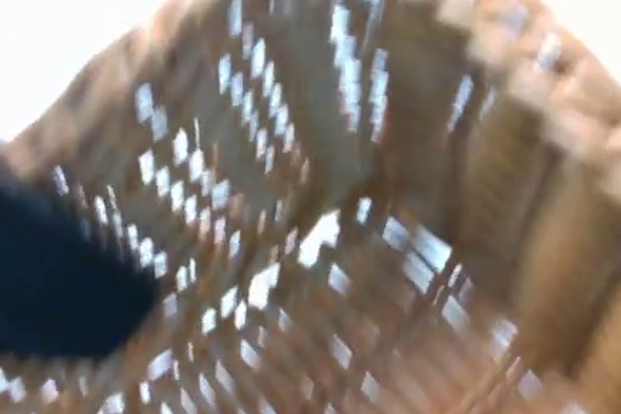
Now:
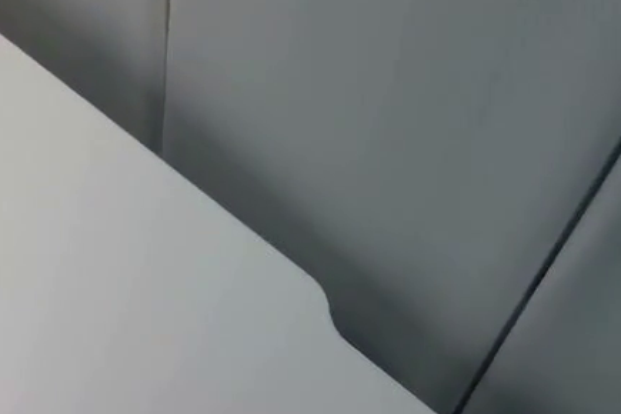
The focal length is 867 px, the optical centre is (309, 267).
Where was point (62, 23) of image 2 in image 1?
out of view
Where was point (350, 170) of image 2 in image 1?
out of view
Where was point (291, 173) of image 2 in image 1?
out of view
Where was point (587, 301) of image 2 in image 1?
out of view
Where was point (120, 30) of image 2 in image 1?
out of view
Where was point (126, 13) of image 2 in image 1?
out of view
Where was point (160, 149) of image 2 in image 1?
out of view
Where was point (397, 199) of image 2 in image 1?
out of view
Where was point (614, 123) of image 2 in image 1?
out of view
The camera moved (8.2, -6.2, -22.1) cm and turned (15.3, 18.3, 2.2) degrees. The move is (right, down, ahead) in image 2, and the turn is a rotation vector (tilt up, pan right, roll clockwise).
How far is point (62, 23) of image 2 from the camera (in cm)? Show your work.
Match in image 1: out of view, so can't triangulate
Estimated depth ≈ 90.6 cm
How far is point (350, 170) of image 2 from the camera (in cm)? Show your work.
Match in image 1: out of view, so can't triangulate
Estimated depth ≈ 70.4 cm
